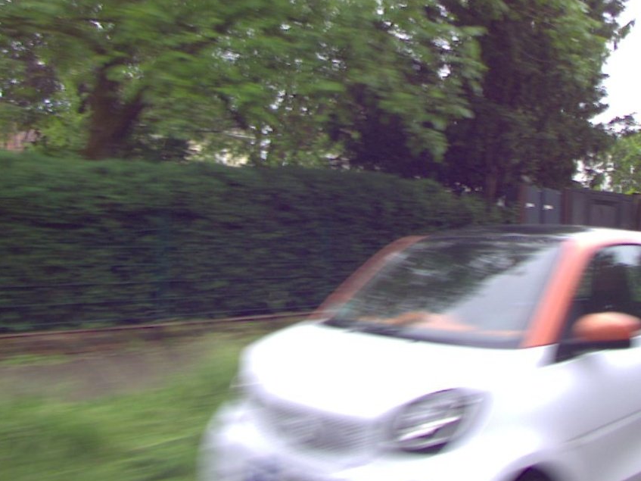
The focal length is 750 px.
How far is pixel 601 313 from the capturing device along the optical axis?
4.09m

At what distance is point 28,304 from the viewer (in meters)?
8.06

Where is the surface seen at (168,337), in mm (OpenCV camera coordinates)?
(-1805, 1103, 8955)

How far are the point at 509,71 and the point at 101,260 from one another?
8.30 meters

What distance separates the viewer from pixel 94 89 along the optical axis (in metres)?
11.8

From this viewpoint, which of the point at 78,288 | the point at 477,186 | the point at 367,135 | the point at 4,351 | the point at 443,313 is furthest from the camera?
the point at 367,135

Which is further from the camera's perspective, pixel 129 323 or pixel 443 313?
pixel 129 323

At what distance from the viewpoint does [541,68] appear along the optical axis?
1352 cm

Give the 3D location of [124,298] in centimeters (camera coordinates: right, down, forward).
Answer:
(-225, 63, 865)

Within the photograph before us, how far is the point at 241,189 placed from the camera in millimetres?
9626

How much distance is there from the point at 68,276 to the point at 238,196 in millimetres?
2335

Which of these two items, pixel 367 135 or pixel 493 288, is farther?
pixel 367 135

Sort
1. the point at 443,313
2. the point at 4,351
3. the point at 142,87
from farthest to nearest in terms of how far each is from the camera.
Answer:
the point at 142,87, the point at 4,351, the point at 443,313

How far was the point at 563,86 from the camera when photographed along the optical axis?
13826 millimetres

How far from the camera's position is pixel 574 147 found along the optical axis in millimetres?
14906

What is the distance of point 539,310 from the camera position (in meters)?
4.34

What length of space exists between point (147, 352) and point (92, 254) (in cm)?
122

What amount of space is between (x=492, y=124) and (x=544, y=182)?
3.11 metres

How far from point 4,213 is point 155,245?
177 cm

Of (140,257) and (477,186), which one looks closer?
(140,257)

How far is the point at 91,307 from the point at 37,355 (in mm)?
834

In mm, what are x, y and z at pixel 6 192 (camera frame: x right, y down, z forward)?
(-3228, -481, 7746)

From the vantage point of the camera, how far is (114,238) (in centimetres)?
868
